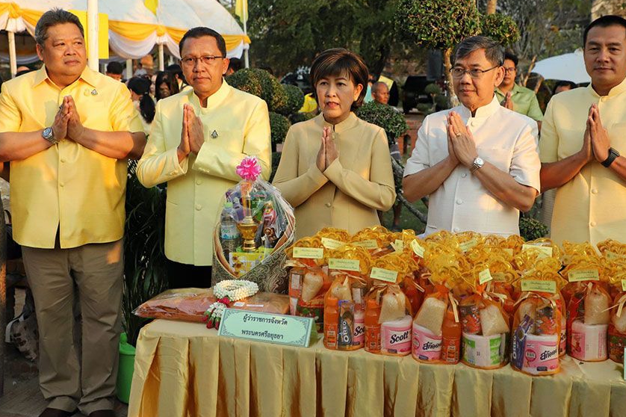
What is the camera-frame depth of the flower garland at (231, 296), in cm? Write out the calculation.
Edge pixels: (207, 326), (256, 283)
True span across the view ≈ 24.5 cm
Span in the image = √((256 − 207)² + (326 − 283)²) = 65 px
Focal length ≈ 680 px
Depth = focal length × true span ÷ span in the image = 680 × 24.5 ÷ 65 = 256.3 cm
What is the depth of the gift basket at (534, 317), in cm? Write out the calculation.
Edge pixels: (541, 260), (536, 375)
True span across the view ≈ 35.5 cm
Span in the image = √((541 − 536)² + (375 − 260)²) = 115 px
Depth = focal length × true span ÷ span in the image = 680 × 35.5 ÷ 115 = 209.9 cm
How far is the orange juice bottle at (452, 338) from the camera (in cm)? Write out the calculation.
Edge pixels: (452, 305), (451, 364)
True span across the view ≈ 18.7 cm
Span in the image = √((452 − 451)² + (364 − 305)²) = 59 px
Depth = focal length × true span ÷ span in the image = 680 × 18.7 ÷ 59 = 215.5 cm
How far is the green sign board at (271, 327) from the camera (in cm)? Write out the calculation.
Edge pixels: (220, 321), (312, 332)
True span across the view ≈ 32.4 cm
Span in the image = √((312 − 220)² + (332 − 321)²) = 93 px
Depth = focal length × true span ÷ span in the image = 680 × 32.4 ÷ 93 = 236.9 cm
